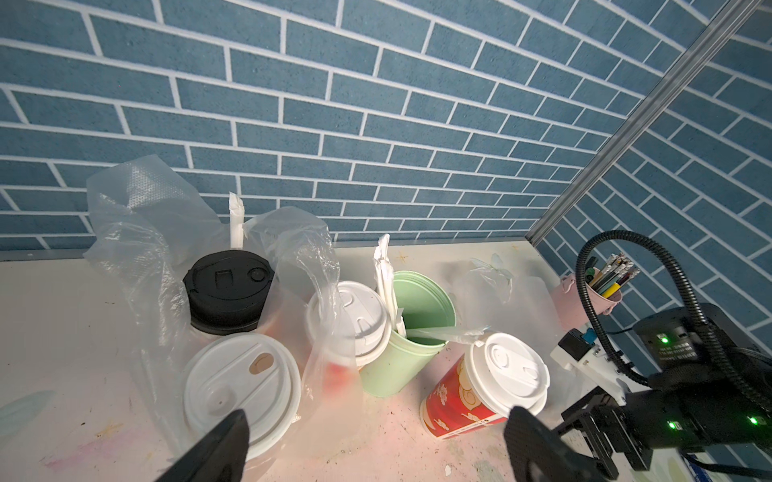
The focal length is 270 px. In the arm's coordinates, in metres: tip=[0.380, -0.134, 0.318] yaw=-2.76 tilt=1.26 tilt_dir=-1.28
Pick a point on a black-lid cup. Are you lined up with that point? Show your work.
Black-lid cup: at (228, 288)
Where the gripper would land if lowered straight down: below the image
Error right in the image ≈ -0.103 m
Error up in the image ≈ 0.123 m
Image right, in the arm's axes = (cos(yaw), sin(yaw)) = (cos(-2.76), sin(-2.76)) = (-0.928, -0.372)
Image up, in the arm's axes = (-sin(yaw), cos(yaw)) = (0.372, -0.928)
Move = error right × image right + error up × image up = -0.103 × (-0.928, -0.372) + 0.123 × (0.372, -0.928) = (0.141, -0.076) m
Target = tip + move = (0.380, -0.134) + (0.141, -0.076) = (0.521, -0.210) m
Length of the move = √(0.141² + (-0.076)²) = 0.160 m
Lined up (within 0.02 m)? 0.160 ≥ 0.02, so no
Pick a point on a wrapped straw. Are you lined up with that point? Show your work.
Wrapped straw: at (235, 220)
Where the gripper would land if lowered straight down: below the image
Error right in the image ≈ -0.118 m
Error up in the image ≈ 0.187 m
Image right, in the arm's axes = (cos(yaw), sin(yaw)) = (cos(-2.76), sin(-2.76)) = (-0.928, -0.372)
Image up, in the arm's axes = (-sin(yaw), cos(yaw)) = (0.372, -0.928)
Move = error right × image right + error up × image up = -0.118 × (-0.928, -0.372) + 0.187 × (0.372, -0.928) = (0.179, -0.130) m
Target = tip + move = (0.380, -0.134) + (0.179, -0.130) = (0.559, -0.264) m
Length of the move = √(0.179² + (-0.130)²) = 0.221 m
Lined up (within 0.02 m)? 0.221 ≥ 0.02, so no
